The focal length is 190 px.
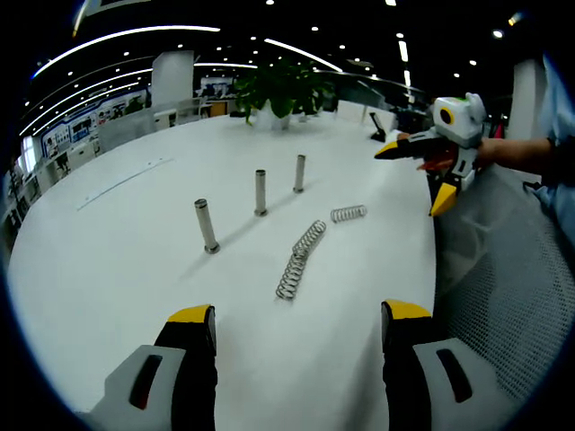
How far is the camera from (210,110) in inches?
139.01

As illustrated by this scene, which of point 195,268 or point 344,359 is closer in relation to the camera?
point 344,359

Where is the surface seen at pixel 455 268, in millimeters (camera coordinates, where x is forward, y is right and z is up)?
(180, 212, -68)

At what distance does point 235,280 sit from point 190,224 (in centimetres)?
10.6

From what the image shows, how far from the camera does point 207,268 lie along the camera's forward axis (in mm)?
167

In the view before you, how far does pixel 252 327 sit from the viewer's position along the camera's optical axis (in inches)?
5.02

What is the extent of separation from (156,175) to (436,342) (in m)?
0.472

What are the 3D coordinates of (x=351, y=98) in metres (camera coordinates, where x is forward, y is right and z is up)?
(4.818, 1.722, 3.661)

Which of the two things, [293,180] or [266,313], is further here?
[293,180]

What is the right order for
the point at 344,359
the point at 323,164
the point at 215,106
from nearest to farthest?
the point at 344,359 → the point at 323,164 → the point at 215,106

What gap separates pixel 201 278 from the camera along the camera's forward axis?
0.514 feet

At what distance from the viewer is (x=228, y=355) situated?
0.347 feet

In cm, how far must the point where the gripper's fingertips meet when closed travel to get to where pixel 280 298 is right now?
4.1

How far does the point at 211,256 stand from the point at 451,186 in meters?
0.287

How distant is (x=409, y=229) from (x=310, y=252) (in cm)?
16.0

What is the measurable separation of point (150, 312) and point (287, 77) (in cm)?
68.2

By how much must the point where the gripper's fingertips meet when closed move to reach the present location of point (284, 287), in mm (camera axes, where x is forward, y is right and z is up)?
(44, -13, -3)

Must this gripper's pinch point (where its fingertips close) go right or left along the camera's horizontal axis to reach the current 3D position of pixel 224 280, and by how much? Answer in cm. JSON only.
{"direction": "left", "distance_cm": 6.9}

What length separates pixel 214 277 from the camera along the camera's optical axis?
0.161m

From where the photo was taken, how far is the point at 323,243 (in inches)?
8.28

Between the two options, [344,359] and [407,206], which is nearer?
[344,359]

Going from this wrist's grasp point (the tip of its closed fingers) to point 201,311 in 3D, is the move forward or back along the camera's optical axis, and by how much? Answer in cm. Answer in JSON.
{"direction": "back", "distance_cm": 2.6}

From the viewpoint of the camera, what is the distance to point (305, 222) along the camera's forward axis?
23.9cm

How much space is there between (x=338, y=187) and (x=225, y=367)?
305 mm

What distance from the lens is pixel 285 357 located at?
0.361 ft

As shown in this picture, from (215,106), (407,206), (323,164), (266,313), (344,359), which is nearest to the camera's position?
(344,359)

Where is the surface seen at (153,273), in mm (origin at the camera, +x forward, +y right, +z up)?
(149, -145, -57)
